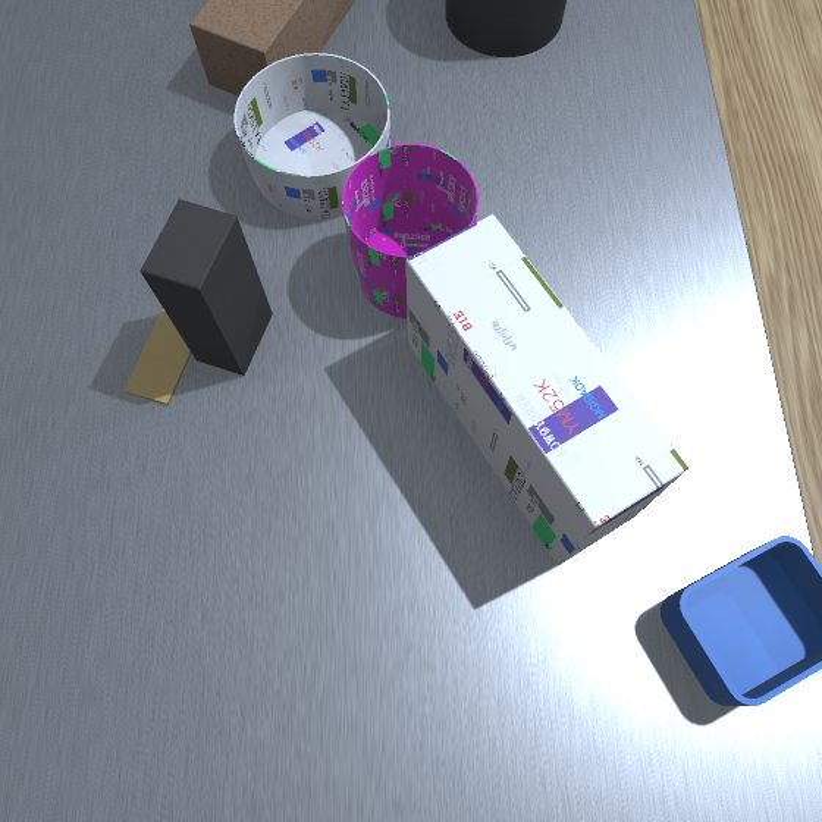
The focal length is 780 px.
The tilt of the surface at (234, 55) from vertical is 0°.
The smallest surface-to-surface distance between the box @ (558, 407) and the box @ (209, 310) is 4.0 inches.
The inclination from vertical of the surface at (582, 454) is 90°.
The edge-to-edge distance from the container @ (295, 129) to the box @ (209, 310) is 3.2 inches.
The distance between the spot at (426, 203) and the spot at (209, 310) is 7.6 inches.
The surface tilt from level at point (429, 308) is 90°.
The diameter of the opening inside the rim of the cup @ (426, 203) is 3.4 inches.
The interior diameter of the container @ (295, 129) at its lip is 4.3 inches.
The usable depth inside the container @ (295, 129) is 2.1 inches.
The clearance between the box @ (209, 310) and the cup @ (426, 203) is 2.5 inches.
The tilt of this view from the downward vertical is 21°.
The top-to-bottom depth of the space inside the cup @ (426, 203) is 3.2 inches.
